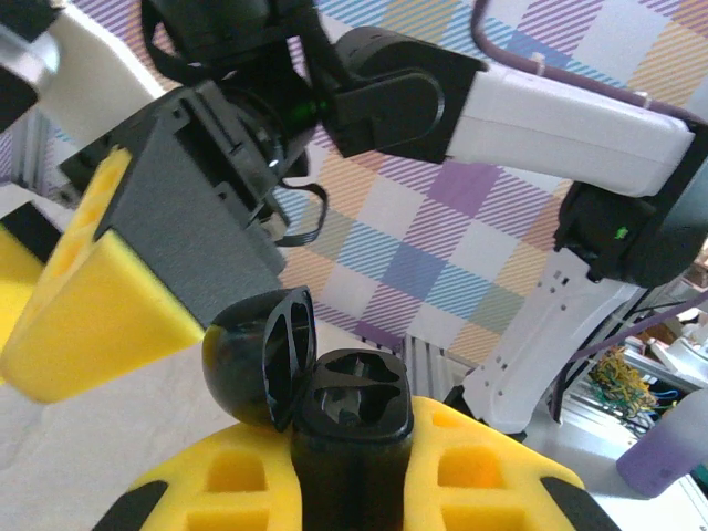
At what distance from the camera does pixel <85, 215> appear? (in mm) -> 106 millimeters
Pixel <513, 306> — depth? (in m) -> 0.773 meters
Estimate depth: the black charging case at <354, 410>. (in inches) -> 3.1 inches
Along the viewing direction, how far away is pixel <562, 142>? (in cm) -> 26.6 centimeters
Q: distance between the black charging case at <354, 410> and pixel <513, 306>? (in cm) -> 75.6 centimeters
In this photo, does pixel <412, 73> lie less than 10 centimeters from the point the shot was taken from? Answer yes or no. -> no
